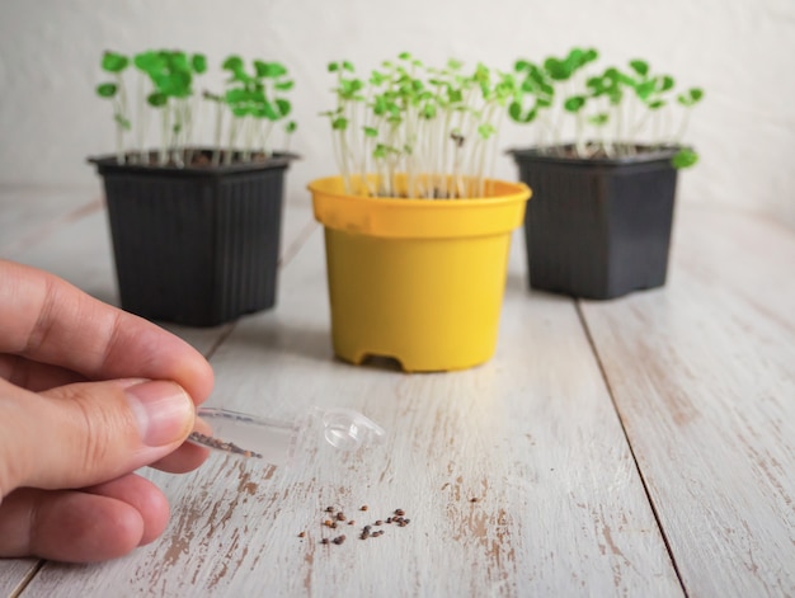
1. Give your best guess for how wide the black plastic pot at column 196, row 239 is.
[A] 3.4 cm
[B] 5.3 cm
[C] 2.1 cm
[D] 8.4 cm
D
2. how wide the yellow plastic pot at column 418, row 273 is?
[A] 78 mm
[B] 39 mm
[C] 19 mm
A
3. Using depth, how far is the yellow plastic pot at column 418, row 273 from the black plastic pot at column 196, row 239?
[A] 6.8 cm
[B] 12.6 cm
B
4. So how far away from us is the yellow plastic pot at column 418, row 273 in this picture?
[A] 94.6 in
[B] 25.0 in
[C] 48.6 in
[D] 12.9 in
B
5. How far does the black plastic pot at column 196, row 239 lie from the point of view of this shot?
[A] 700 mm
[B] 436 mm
A
